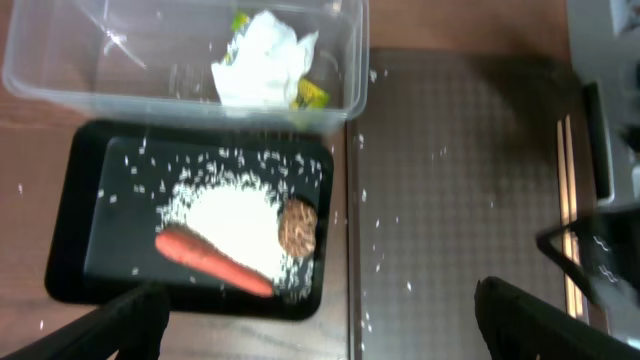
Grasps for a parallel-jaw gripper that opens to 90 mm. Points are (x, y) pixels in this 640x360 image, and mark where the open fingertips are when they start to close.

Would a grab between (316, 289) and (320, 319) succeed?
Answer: No

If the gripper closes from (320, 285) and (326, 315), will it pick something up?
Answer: No

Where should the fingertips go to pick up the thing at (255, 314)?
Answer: [[251, 298], [255, 329]]

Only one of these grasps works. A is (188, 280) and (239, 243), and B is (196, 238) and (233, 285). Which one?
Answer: A

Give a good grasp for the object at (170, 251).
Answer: [[210, 283], [229, 243]]

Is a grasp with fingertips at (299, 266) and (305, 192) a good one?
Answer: Yes

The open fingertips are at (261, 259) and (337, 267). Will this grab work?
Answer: No

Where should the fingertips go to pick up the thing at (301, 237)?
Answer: [[269, 225], [337, 228]]

